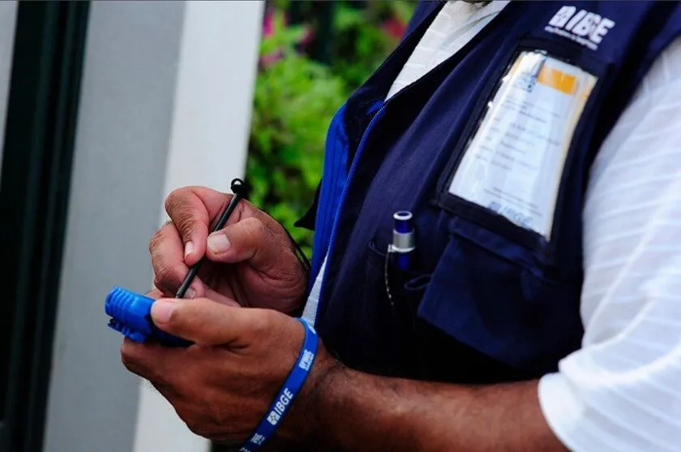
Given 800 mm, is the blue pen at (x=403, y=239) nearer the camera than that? no
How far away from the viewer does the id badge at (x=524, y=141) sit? approximately 1008 mm
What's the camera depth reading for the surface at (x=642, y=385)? approximately 939 mm
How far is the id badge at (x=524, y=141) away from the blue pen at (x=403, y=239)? approximately 111 mm
